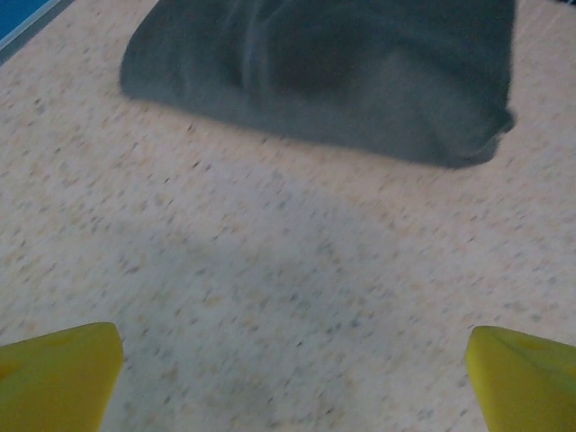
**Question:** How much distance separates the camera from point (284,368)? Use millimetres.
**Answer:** 149

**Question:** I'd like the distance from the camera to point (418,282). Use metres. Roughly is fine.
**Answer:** 0.18

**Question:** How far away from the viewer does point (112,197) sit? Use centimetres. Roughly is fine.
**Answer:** 18

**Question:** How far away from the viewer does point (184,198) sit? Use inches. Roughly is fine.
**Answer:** 7

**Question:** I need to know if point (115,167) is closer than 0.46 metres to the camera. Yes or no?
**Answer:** Yes.

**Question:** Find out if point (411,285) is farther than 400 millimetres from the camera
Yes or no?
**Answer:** No.

